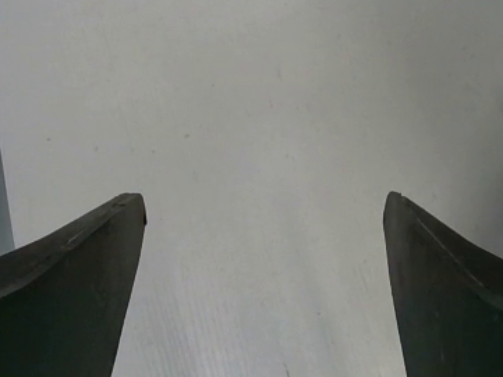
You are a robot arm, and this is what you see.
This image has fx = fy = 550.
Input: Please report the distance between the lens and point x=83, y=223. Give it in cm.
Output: Estimated at 12.3 centimeters.
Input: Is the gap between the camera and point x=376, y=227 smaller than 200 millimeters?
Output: Nope
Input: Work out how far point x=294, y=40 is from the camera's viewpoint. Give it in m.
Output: It's about 0.391 meters away.
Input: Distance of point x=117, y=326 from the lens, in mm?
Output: Estimated at 134 millimeters.
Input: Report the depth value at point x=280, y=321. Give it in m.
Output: The camera is 0.348 meters from point x=280, y=321.
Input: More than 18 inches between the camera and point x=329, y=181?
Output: Nope
